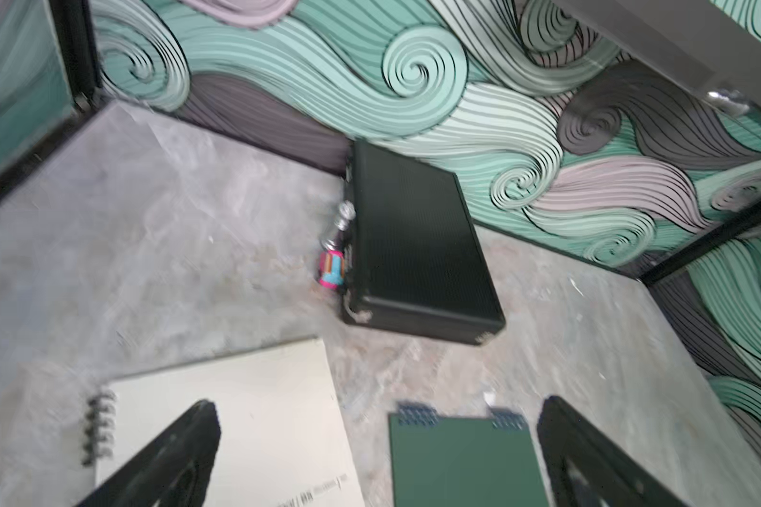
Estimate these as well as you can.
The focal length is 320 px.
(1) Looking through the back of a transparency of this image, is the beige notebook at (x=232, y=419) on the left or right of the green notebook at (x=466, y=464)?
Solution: Right.
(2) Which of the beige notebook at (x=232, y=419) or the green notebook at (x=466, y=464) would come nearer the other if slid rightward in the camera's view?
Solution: The beige notebook.
